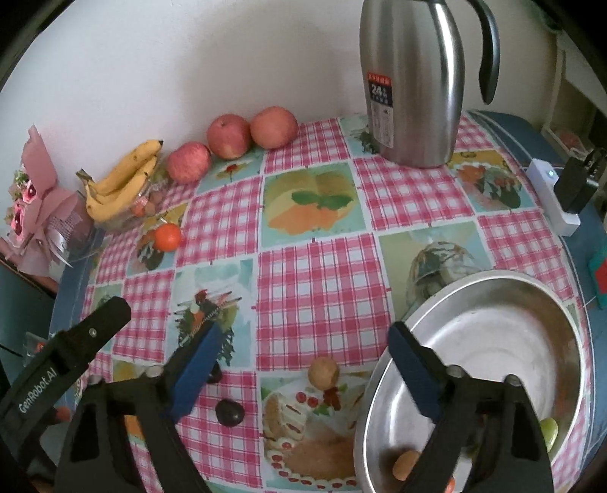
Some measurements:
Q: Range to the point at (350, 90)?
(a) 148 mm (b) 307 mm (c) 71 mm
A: b
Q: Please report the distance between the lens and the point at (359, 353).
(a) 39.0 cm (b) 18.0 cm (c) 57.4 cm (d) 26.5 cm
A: b
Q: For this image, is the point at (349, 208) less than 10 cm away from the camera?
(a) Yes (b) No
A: b
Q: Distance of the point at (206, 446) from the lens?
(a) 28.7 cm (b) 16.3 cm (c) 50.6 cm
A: b
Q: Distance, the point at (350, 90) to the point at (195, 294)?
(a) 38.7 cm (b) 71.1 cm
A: a
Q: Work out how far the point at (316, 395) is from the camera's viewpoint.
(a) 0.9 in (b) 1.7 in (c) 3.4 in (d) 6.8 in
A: d
